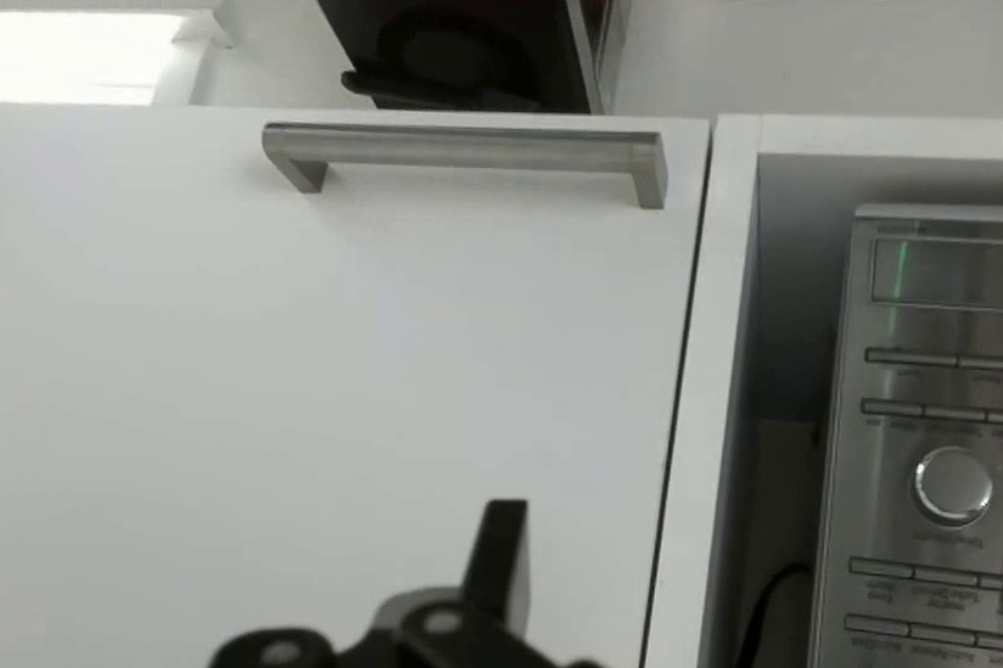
(1) how wide the knob seen at (952, 484) is?
Solution: About 3 centimetres.
(2) Which one is closer to the lens, the knob seen at (952, 484) or the cabinet seen at (236, 382), in this image?
Solution: The knob.
